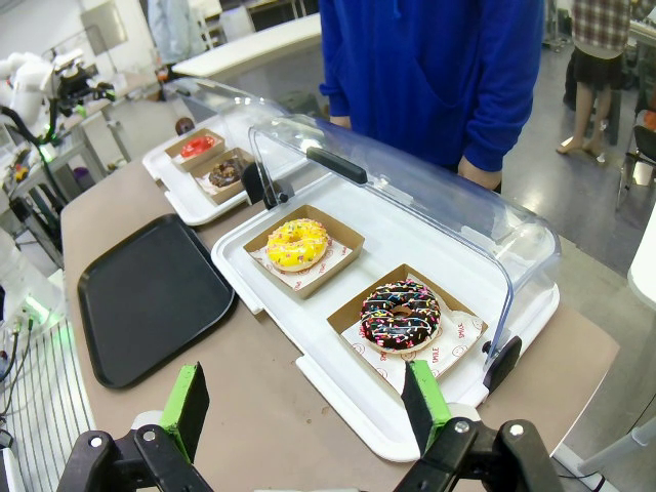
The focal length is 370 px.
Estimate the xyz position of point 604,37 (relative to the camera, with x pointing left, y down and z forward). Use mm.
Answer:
(-1421, -1114, 1281)

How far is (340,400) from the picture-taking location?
37.9cm

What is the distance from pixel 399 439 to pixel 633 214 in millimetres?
1876

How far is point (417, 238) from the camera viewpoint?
548mm

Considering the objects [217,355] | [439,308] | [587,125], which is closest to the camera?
[439,308]

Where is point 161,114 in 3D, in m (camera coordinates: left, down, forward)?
(1.667, -1.390, 3.268)

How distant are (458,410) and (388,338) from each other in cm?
30.7

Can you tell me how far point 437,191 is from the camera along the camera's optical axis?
34.0 cm

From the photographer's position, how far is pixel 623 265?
1.254 m

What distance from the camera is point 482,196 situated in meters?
0.333

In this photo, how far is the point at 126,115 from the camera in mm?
3555

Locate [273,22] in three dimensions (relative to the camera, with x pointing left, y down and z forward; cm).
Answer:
(62.4, -261.4, 359.4)

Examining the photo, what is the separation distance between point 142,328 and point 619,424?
1.353 metres

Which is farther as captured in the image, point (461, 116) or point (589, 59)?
point (589, 59)

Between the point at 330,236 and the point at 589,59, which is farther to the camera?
the point at 589,59

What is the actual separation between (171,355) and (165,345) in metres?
0.025

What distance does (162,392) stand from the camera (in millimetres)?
450

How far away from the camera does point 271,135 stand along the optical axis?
18.81 inches

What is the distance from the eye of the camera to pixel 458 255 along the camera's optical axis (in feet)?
1.665

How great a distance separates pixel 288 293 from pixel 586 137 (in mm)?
2219

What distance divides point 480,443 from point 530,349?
1.203ft

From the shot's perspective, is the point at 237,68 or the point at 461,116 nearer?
the point at 461,116

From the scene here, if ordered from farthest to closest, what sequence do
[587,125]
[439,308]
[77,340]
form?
[587,125] → [77,340] → [439,308]
